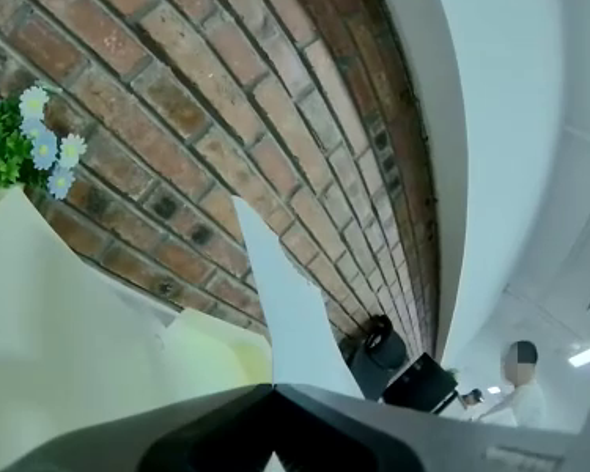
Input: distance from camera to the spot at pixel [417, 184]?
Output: About 667 millimeters.
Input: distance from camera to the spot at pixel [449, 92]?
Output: About 396 millimeters.
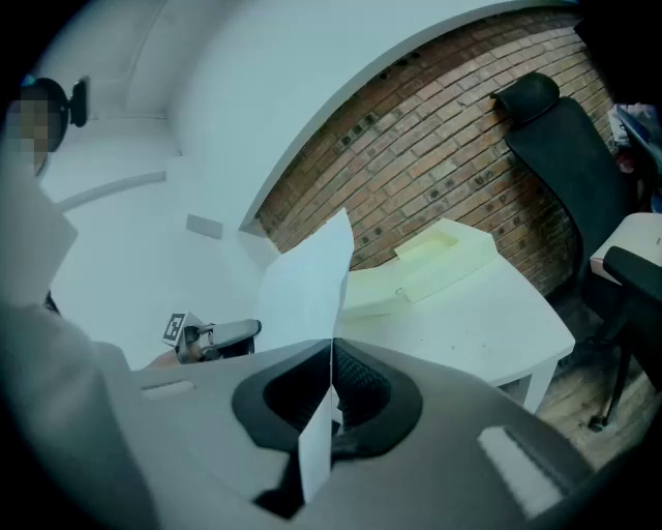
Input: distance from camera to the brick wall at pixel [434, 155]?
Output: About 476 millimeters.
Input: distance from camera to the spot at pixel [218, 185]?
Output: About 708 millimeters.
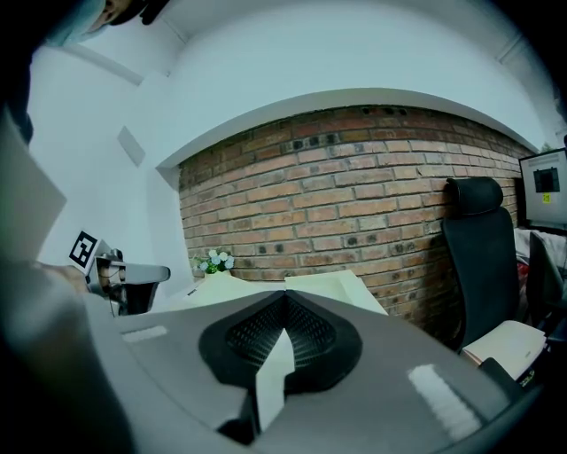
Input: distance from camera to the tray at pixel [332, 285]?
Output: About 426 millimeters.
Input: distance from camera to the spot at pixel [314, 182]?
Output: About 492 millimeters.
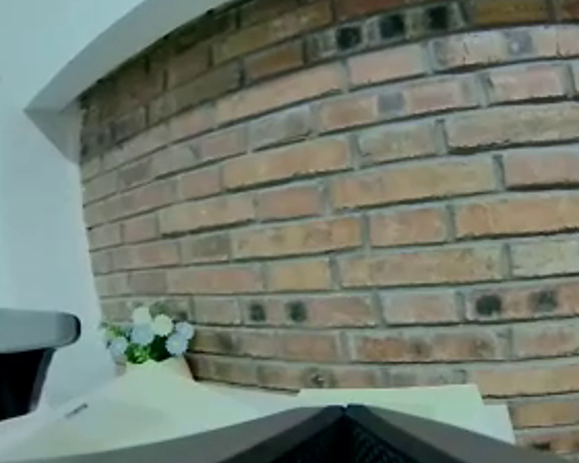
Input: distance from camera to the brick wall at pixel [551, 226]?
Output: About 311 millimeters.
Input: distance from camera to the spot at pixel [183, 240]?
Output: About 598 millimeters.
